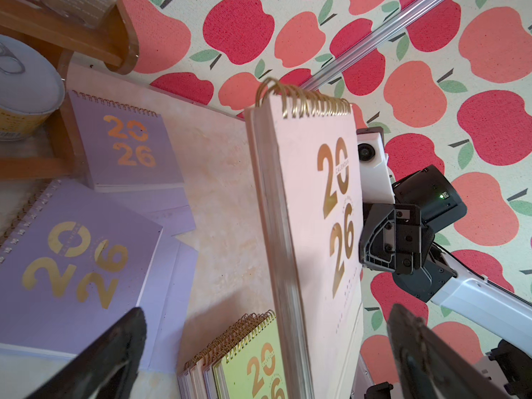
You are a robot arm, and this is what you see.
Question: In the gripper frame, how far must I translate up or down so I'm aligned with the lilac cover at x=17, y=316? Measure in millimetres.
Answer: Looks like 104 mm down.

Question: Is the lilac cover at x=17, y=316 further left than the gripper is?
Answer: yep

